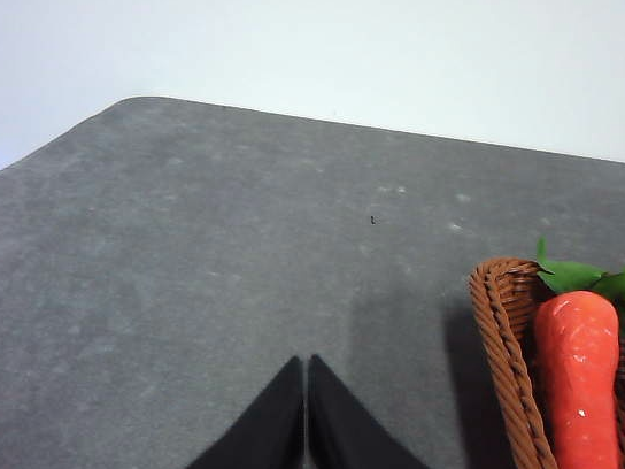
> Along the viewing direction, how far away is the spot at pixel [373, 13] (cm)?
approx. 67.0 centimeters
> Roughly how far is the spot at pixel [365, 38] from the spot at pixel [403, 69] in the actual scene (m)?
approx. 0.064 meters
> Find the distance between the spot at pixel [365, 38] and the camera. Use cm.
approx. 68.6 centimeters
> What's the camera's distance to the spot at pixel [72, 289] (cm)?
approx. 34.7 centimeters
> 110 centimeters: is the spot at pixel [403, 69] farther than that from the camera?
no
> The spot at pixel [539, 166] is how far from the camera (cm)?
approx. 68.1 centimeters
